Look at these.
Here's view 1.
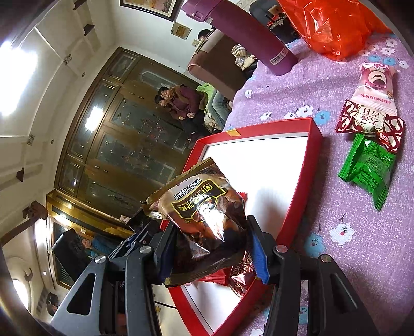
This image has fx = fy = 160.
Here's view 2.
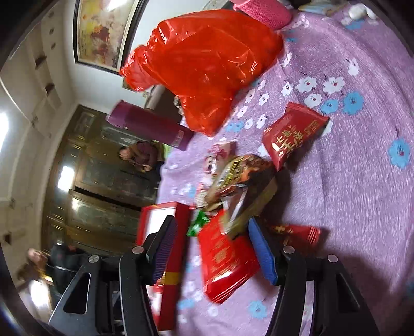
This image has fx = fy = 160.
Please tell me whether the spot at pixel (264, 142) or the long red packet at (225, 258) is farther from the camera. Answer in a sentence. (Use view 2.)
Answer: It's the spot at pixel (264, 142).
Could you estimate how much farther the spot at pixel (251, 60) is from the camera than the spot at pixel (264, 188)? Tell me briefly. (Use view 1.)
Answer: 78.1 centimetres farther.
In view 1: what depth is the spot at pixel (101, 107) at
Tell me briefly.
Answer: Maybe 238.3 centimetres.
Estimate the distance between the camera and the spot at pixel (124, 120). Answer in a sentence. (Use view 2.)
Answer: It's roughly 32.2 centimetres from the lens.
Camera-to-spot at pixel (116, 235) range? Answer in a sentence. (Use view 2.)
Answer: Its depth is about 269.2 centimetres.
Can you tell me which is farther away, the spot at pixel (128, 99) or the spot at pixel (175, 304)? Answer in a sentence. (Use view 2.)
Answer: The spot at pixel (128, 99) is deeper.
